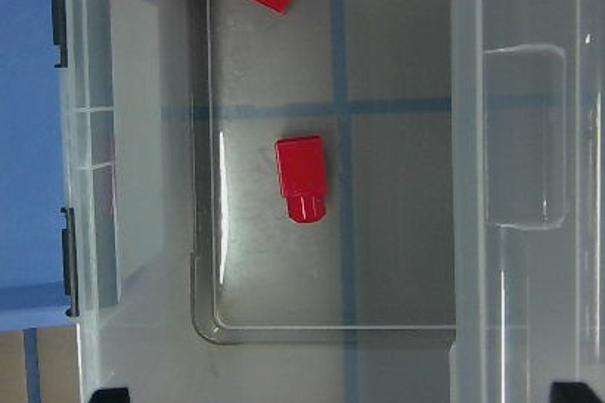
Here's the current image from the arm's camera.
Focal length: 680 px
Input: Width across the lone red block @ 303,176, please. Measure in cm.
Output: Around 3.1 centimetres, I'd say.
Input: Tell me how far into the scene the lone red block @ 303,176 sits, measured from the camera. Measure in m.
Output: About 0.453 metres.
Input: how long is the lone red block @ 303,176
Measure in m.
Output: Roughly 0.058 metres at its longest.
